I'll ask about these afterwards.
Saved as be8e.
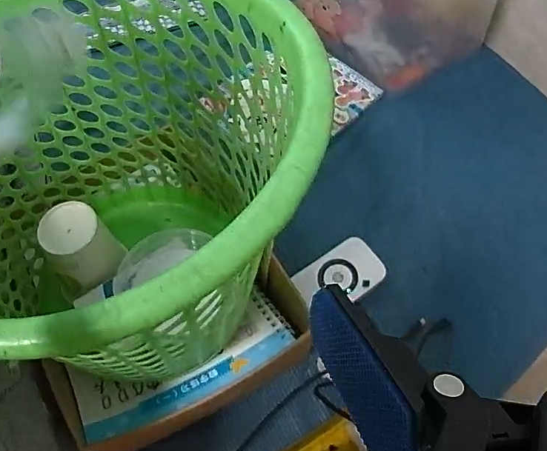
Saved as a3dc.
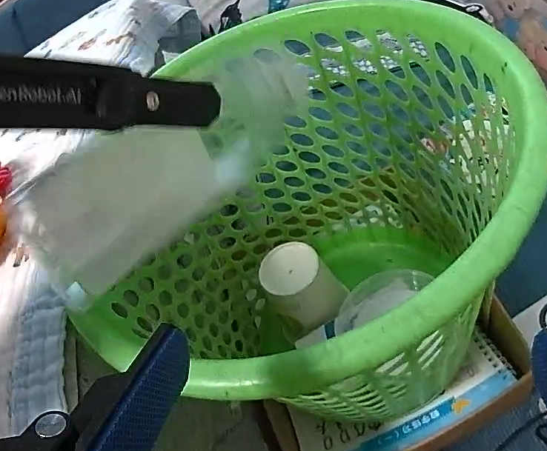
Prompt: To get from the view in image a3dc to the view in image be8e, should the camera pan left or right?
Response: right

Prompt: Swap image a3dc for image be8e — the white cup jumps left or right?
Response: left

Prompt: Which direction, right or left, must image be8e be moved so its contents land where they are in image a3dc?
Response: right

